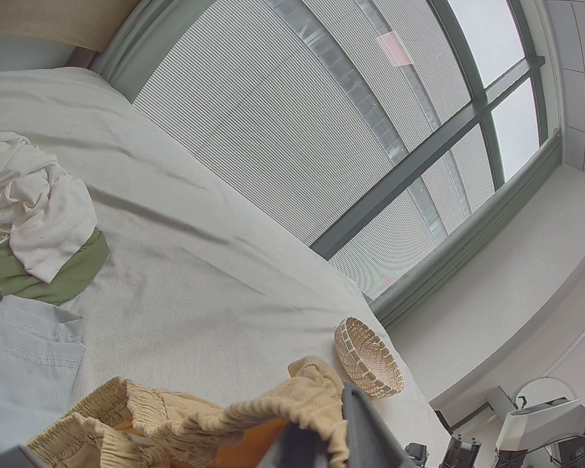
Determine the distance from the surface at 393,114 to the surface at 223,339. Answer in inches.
57.3
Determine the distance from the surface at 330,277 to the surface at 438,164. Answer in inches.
42.3
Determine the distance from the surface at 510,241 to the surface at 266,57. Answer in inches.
91.3
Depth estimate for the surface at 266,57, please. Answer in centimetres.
98.2
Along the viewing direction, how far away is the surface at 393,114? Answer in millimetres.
1246
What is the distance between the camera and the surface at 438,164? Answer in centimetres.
136.3
